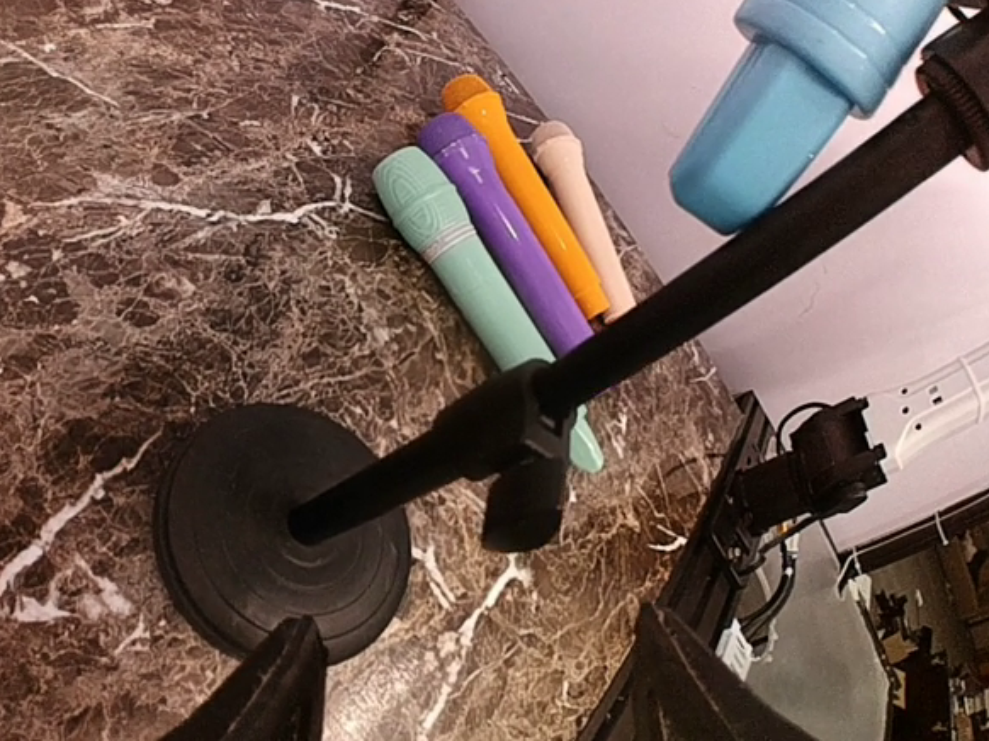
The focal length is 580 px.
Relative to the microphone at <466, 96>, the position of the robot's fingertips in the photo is lower.
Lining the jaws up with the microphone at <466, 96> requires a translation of 0.2 in left and 3.3 in up.
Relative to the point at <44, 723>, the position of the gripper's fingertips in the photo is higher.
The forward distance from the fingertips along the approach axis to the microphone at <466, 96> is 17.2 in.
